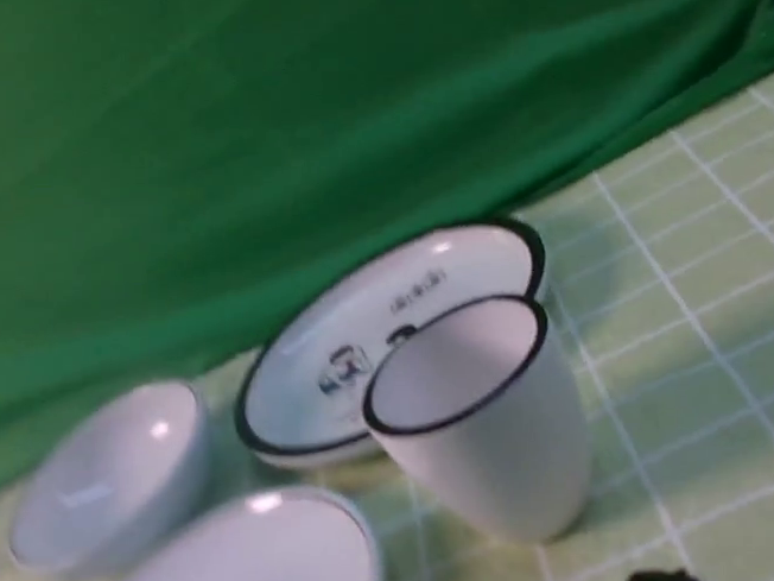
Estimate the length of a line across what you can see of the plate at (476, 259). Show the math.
Actual span ≈ 19.3 cm
Opposite edges: (258, 455), (511, 218)
Apparent span = √((511 - 258)² + (455 - 218)²) = 347 px
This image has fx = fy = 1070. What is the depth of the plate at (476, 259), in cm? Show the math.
Distance from the camera = focal length · actual span / apparent span = 1070 · 19.3 / 347 = 59.5 cm
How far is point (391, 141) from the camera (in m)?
0.639
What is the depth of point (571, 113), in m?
0.632
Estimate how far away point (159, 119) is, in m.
0.643
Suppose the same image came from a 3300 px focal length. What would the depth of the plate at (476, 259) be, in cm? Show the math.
Distance from the camera = focal length · actual span / apparent span = 3300 · 19.3 / 347 = 183.5 cm
